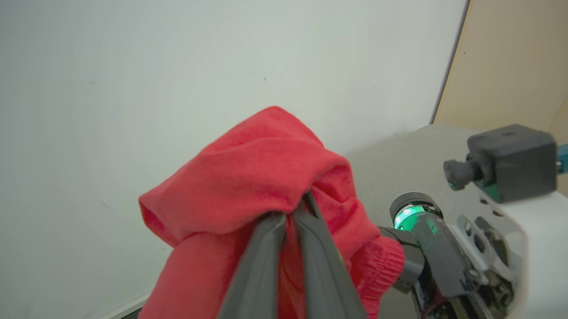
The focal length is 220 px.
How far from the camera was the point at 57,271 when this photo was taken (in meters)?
0.410

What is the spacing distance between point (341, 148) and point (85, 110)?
79.4cm

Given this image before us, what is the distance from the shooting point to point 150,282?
1.814 ft

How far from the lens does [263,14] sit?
0.499 metres

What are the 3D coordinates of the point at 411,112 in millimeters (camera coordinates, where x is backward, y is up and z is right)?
(-1208, 326, 714)

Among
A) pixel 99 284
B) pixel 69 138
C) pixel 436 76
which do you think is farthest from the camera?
pixel 436 76

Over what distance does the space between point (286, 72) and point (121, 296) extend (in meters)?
0.727

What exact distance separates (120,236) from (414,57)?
4.358 ft

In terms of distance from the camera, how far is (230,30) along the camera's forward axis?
1.535ft

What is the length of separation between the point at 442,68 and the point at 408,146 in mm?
818

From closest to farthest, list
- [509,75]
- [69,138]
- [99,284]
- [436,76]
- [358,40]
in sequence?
[69,138] < [99,284] < [358,40] < [509,75] < [436,76]

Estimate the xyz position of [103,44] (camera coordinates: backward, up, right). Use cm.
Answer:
(-34.6, 21.2, -30.8)

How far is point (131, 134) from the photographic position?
1.375ft

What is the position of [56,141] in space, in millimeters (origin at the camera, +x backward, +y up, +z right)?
(-349, 49, -393)

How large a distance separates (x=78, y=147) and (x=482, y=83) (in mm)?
1532

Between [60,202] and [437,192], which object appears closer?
[60,202]

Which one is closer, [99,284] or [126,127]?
[126,127]

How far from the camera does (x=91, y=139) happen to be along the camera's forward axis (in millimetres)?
380

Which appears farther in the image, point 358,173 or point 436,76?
point 436,76

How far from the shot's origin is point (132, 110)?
0.407 metres

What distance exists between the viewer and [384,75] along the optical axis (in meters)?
0.905

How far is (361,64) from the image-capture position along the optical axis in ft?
2.573

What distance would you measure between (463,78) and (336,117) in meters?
0.815
